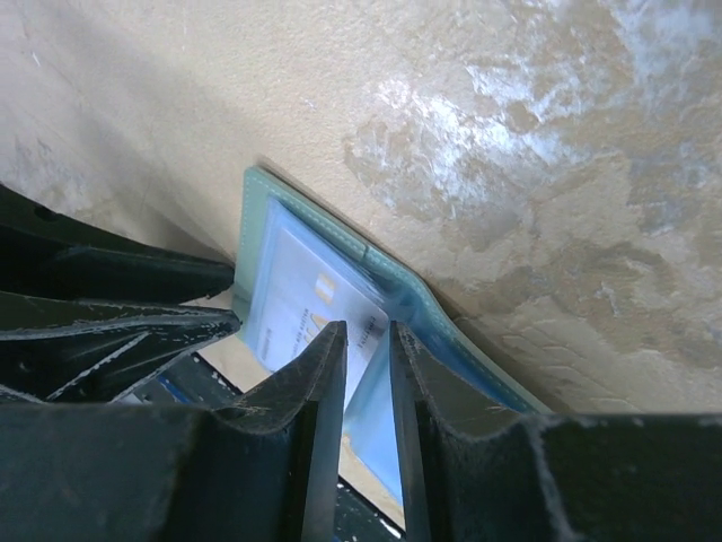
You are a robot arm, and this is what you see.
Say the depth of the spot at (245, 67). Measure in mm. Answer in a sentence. Relative to the camera, the spot at (245, 67) sits at a depth of 154 millimeters.
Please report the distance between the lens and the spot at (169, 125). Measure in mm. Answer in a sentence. The range from the camera to the spot at (169, 125) is 196 millimeters.
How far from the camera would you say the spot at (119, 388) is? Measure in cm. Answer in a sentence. Looking through the camera, the spot at (119, 388) is about 19.5 centimeters away.
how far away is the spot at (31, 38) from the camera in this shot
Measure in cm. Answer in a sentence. The distance between the lens and the spot at (31, 38) is 23.6 centimeters.
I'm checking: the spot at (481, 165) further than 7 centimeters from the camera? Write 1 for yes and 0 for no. 1
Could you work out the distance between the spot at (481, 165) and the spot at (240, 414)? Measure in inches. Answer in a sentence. Measured in 3D, the distance from the spot at (481, 165) to the spot at (240, 414) is 3.4 inches.
